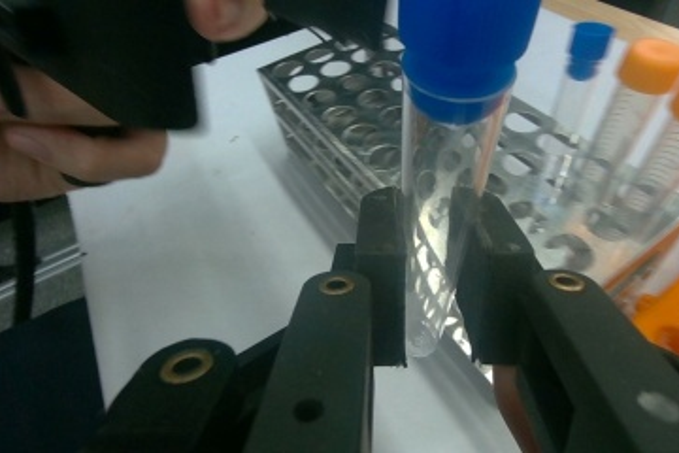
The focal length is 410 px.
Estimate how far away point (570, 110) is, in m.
0.187
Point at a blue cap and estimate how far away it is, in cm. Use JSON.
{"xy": [593, 33], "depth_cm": 16.3}
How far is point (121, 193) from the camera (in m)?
0.310
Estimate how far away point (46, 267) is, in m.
1.110
